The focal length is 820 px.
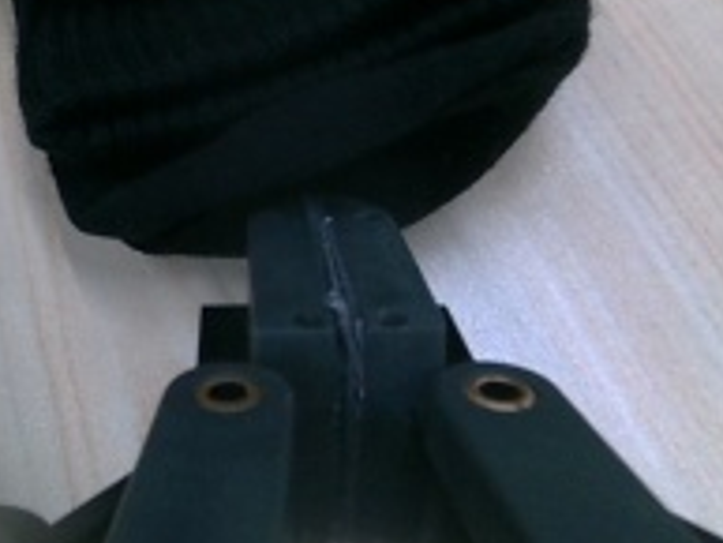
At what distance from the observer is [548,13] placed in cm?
9.8

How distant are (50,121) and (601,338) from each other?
78mm

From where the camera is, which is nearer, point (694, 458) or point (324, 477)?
point (324, 477)

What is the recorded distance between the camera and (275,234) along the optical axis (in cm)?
8.8

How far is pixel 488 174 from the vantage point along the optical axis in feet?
0.408

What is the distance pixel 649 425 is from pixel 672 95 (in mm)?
51

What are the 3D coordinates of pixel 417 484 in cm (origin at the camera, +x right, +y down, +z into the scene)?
(0.5, 1.9, 7.7)

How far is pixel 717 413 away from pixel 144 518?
0.084 metres

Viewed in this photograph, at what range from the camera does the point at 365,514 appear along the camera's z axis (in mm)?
78

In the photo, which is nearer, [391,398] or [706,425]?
[391,398]

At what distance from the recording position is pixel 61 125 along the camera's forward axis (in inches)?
3.72

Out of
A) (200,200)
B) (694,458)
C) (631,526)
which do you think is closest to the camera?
(631,526)

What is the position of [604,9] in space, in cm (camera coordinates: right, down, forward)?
(3.8, -4.2, 13.5)

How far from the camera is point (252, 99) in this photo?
0.093 m

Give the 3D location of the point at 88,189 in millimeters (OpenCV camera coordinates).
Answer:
(-33, -10, 95)

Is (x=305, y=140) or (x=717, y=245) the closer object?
(x=305, y=140)

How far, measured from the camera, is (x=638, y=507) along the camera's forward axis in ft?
0.193

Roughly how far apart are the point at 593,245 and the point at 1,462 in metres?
0.087

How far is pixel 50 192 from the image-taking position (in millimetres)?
120

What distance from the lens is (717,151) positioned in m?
0.127

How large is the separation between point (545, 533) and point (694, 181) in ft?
0.273

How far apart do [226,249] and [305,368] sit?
0.026 meters

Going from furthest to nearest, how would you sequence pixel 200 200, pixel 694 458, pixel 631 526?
pixel 694 458 → pixel 200 200 → pixel 631 526
